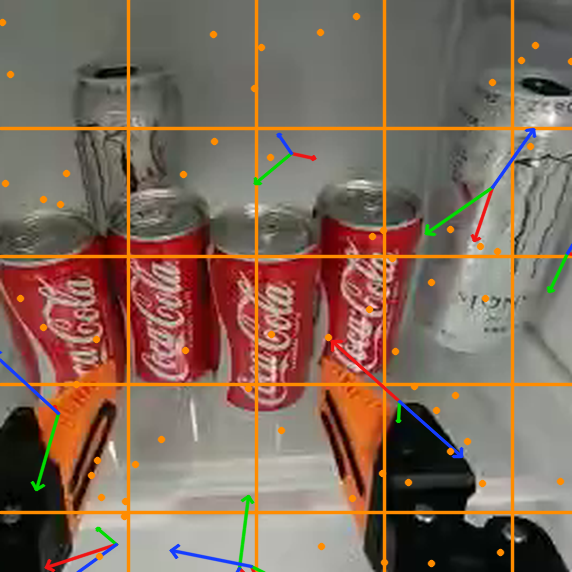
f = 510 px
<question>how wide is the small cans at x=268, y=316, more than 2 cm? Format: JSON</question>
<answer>{"result": true}</answer>
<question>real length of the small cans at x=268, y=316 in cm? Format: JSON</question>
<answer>{"result_cm": 10.9}</answer>
